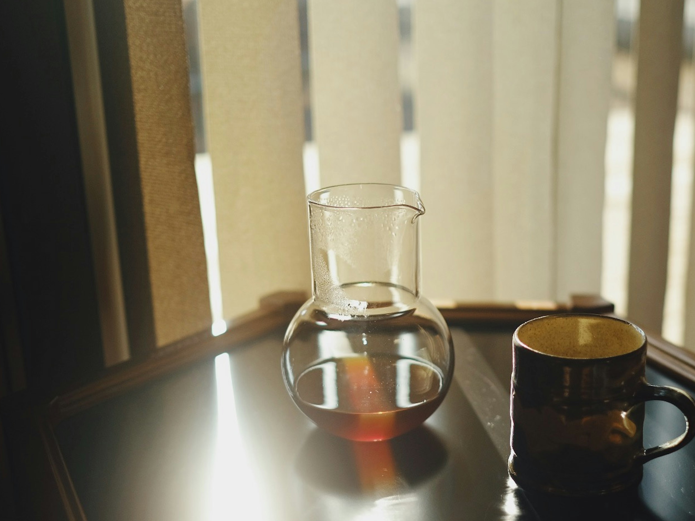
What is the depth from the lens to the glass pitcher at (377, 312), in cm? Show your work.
Opposite edges: (369, 182), (369, 441)
Actual size parallel to the image plane ≈ 18.2 cm
Size in pixels = 441 - 182 = 259 px
Focal length ≈ 760 px
Distance = focal length × actual size / size in pixels = 760 × 18.2 / 259 = 53.4 cm
